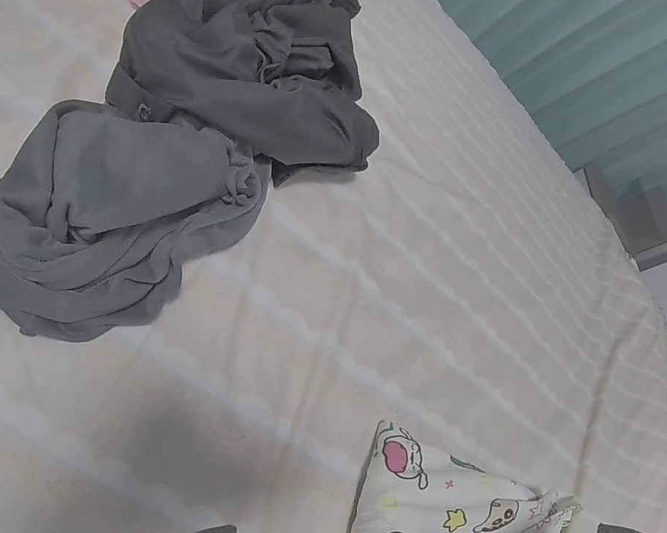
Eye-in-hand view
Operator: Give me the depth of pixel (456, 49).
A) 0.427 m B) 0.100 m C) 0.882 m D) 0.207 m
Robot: C
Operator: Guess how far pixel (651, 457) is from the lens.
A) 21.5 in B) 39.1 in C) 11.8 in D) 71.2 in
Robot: A
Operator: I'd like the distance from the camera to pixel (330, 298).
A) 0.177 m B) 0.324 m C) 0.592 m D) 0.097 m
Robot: B
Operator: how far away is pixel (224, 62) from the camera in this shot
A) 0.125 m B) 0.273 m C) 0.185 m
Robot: B
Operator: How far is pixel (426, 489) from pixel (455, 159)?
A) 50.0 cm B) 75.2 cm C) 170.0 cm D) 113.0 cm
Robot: A
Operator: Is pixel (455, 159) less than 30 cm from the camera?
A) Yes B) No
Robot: B
